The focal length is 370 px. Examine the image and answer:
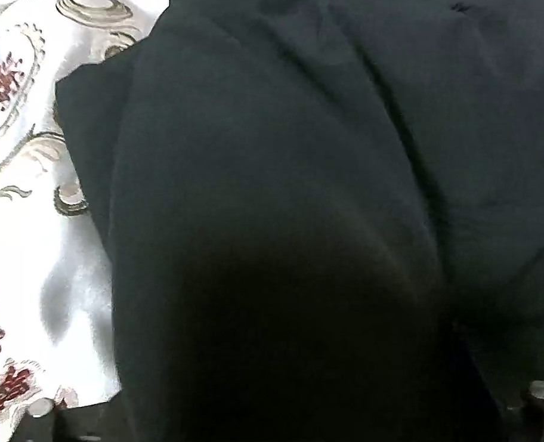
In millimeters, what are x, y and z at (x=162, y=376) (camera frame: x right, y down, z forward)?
(-24, 32, 71)

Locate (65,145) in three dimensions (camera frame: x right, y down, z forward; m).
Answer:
(-0.094, -0.033, 0.144)

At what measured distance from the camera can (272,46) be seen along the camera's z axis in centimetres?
12.5

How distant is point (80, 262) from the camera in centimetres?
12.8

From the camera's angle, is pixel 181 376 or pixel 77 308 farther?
pixel 77 308

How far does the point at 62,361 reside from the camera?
109 mm

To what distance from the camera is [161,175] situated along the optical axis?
9.6 centimetres

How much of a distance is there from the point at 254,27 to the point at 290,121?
0.166 ft

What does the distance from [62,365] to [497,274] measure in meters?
0.15

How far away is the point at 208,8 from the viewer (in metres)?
0.13

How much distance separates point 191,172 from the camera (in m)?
0.10

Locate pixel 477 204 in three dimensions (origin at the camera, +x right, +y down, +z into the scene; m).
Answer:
(0.067, -0.006, 0.108)

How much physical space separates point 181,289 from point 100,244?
0.07 meters

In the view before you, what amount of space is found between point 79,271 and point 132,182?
53 mm

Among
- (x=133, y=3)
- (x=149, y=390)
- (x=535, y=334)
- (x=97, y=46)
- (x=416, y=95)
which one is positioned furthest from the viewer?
(x=133, y=3)

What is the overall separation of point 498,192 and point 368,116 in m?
0.05

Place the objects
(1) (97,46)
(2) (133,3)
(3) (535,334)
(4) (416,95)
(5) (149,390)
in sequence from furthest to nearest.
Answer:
(2) (133,3)
(1) (97,46)
(4) (416,95)
(3) (535,334)
(5) (149,390)

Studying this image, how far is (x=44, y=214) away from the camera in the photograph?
5.18 inches

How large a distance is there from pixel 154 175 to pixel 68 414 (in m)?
0.07

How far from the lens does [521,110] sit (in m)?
0.11

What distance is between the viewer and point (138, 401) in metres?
0.07

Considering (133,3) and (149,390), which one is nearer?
(149,390)

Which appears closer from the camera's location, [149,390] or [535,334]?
[149,390]
